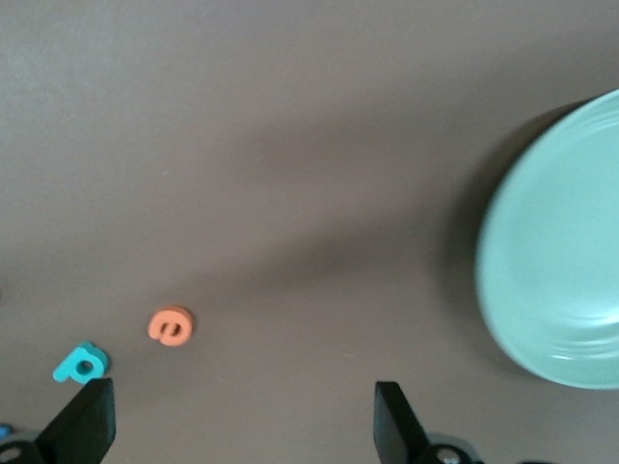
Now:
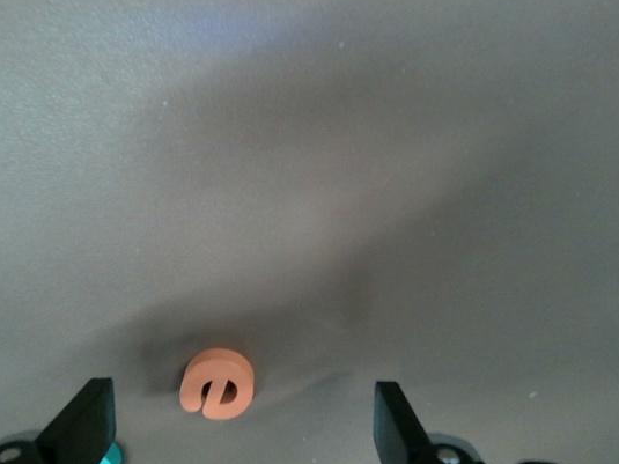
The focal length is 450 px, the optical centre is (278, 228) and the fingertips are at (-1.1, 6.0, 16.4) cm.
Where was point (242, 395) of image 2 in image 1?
[185, 333]
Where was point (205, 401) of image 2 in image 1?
[162, 334]
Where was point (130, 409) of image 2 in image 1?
[119, 336]
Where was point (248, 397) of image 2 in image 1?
[187, 334]
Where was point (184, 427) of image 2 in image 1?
[149, 348]
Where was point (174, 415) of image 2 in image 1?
[143, 340]
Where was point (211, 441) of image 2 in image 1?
[163, 358]
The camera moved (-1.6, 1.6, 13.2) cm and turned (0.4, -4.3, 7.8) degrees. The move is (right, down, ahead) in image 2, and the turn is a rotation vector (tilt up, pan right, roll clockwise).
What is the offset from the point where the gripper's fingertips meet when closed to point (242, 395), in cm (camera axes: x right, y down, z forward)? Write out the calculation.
Match in image 1: (185, 333)
Lens distortion: small
Without the rotation = (185, 333) rotated by (-0.4, 4.3, -7.8) degrees = (235, 344)
Shift in y = 344 - 395 = -51 px
Pixels from centre = 344 - 228 = 116 px
Depth = (focal length * move down - pixels from centre * move ahead) / shift = (450 * 1.6 - 116 * 13.2) / (-51) = (720 - 1531.2) / (-51) = -811.2 / (-51) = 15.9 cm
Right of the camera = (x - centre x) * depth / focal length = (242 - 278) * 15.9 / 450 = -1.3 cm
Down from the camera = (y - centre y) * depth / focal length = (395 - 228) * 15.9 / 450 = 5.9 cm
Offset = (right, down, depth) - fingertips = (-1.3, 5.9, 15.9) - (-1.1, 6.0, 16.4) = (-0.2, -0.1, -0.5) cm
If I closed now, would that point be between the fingertips? yes
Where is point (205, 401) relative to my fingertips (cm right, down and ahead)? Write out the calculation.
Match in image 1: (162, 334)
Lens distortion: small
Without the rotation = (162, 334) rotated by (-0.4, 4.3, -7.8) degrees = (212, 348)
Shift in y = 348 - 401 = -53 px
Pixels from centre = 348 - 228 = 120 px
Depth = (focal length * move down - pixels from centre * move ahead) / shift = (450 * 1.6 - 120 * 13.2) / (-53) = (720 - 1584) / (-53) = -864 / (-53) = 16.3 cm
Right of the camera = (x - centre x) * depth / focal length = (205 - 278) * 16.3 / 450 = -2.6 cm
Down from the camera = (y - centre y) * depth / focal length = (401 - 228) * 16.3 / 450 = 6.3 cm
Offset = (right, down, depth) - fingertips = (-2.6, 6.3, 16.3) - (-1.1, 6.0, 16.4) = (-1.5, 0.3, -0.1) cm
If I closed now, would that point be between the fingertips? yes
